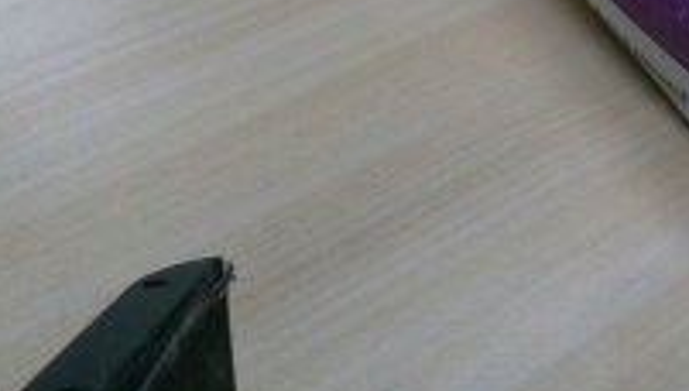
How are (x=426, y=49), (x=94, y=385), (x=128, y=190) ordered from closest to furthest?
(x=94, y=385) → (x=128, y=190) → (x=426, y=49)

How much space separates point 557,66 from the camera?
16.7cm

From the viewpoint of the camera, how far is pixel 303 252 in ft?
0.46

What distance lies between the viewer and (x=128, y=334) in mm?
76

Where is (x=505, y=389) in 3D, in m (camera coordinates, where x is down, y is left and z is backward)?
(0.033, -0.027, -0.121)

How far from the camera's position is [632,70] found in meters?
0.17

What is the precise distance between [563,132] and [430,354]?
2.36 inches

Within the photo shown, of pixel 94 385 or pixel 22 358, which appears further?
pixel 22 358

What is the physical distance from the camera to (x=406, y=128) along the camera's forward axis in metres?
0.16

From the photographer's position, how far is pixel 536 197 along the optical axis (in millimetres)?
145

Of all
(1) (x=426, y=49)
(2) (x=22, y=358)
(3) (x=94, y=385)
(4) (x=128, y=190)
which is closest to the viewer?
(3) (x=94, y=385)

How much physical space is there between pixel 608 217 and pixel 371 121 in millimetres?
53

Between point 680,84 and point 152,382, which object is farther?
point 680,84

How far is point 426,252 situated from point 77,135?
76 mm

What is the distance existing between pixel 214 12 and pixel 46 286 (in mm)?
77

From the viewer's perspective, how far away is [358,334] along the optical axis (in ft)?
0.42

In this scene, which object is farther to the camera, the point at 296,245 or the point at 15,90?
the point at 15,90

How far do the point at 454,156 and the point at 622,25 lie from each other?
0.156 feet

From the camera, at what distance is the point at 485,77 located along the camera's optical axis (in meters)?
0.17

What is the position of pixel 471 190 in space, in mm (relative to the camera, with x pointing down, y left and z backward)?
(-1, -26, -147)

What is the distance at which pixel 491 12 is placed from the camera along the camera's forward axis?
179 millimetres

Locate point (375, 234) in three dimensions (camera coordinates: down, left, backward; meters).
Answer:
(0.008, -0.006, -0.141)

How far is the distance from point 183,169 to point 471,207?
2.27 inches
